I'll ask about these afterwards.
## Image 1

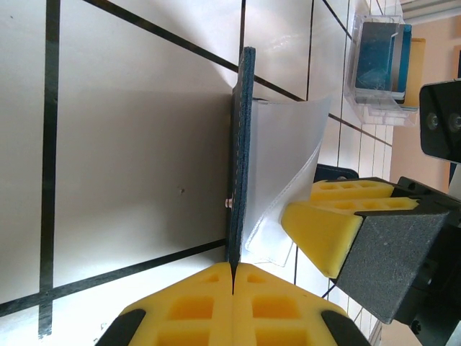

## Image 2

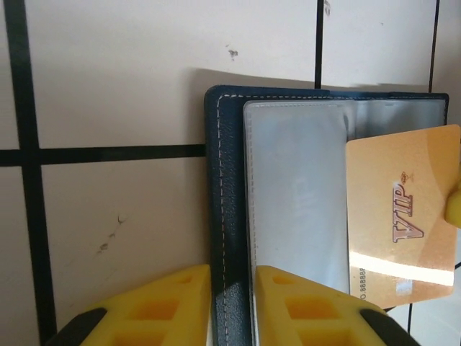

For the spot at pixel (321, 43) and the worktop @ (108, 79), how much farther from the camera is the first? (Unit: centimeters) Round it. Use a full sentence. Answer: In this image, the spot at pixel (321, 43) is behind the worktop @ (108, 79) by roughly 4 centimetres.
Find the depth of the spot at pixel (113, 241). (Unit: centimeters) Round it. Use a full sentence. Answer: From where the picture was taken, the spot at pixel (113, 241) is about 8 centimetres away.
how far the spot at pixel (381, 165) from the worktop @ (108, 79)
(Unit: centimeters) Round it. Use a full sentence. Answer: The vector from the spot at pixel (381, 165) to the worktop @ (108, 79) has a length of 11 centimetres.
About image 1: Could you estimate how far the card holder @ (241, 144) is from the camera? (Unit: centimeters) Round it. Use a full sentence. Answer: From where the picture was taken, the card holder @ (241, 144) is about 9 centimetres away.
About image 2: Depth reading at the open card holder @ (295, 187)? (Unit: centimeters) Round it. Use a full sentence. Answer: The distance between the lens and the open card holder @ (295, 187) is 10 centimetres.
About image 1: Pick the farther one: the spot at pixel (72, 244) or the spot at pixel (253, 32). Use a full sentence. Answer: Checking the spot at pixel (72, 244) against the spot at pixel (253, 32), the farther from the camera turns out to be the spot at pixel (253, 32).
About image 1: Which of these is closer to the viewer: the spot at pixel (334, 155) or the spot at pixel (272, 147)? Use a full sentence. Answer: Of the spot at pixel (334, 155) and the spot at pixel (272, 147), the one in front from the camera's view is the spot at pixel (272, 147).
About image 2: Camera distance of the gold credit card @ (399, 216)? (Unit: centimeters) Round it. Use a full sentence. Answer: The gold credit card @ (399, 216) is at a depth of 12 centimetres.
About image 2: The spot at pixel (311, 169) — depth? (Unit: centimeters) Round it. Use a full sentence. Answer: The z-distance from the camera to the spot at pixel (311, 169) is 11 centimetres.
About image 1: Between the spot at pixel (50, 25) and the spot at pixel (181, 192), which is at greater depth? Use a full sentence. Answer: Looking at the spot at pixel (50, 25) and the spot at pixel (181, 192), the one further back is the spot at pixel (181, 192).
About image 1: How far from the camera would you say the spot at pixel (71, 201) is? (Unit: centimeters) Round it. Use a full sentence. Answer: The z-distance from the camera to the spot at pixel (71, 201) is 10 centimetres.
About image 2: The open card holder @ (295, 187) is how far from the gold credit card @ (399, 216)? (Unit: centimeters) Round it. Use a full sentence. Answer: The straight-line distance between the gold credit card @ (399, 216) and the open card holder @ (295, 187) is 6 centimetres.
